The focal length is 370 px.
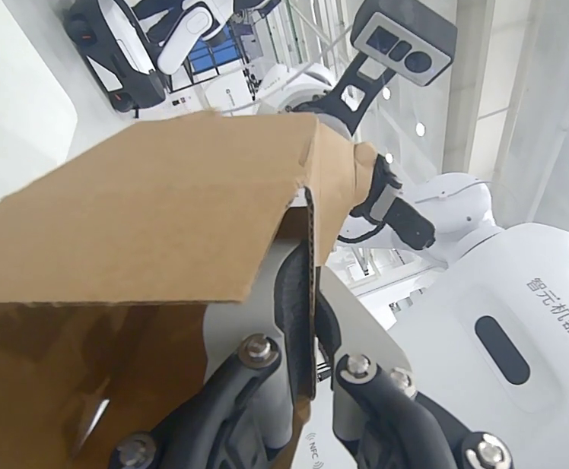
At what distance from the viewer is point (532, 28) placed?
426.2cm

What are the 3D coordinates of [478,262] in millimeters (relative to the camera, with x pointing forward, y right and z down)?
(366, 202, 29)

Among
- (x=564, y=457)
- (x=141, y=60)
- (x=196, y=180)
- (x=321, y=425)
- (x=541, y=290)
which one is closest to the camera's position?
(x=196, y=180)

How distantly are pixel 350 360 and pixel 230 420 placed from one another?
3.2 centimetres

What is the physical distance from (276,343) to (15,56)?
0.55m

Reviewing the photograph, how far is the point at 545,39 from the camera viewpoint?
4116mm

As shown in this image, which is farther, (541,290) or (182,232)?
(541,290)

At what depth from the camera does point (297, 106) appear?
1.048ft

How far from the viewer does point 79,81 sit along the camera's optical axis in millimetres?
2142

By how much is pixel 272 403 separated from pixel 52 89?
1.967 feet

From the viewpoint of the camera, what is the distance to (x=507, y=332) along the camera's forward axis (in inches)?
12.00

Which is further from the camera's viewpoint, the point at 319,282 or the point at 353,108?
the point at 353,108

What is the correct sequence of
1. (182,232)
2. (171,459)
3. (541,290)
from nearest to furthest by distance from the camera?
(171,459)
(182,232)
(541,290)

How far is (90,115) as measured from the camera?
6.985ft

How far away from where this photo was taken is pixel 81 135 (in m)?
1.95

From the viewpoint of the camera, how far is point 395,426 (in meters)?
0.07

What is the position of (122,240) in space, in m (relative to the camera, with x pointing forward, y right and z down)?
(0.092, -0.040, 0.002)

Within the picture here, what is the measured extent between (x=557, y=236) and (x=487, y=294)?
0.10m

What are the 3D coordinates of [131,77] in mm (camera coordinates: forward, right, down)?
(2289, -912, -934)

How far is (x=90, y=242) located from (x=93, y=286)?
0.73 inches

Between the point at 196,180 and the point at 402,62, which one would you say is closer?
the point at 196,180

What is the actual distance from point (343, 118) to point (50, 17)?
7.795 feet

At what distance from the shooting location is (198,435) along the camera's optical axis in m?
0.07
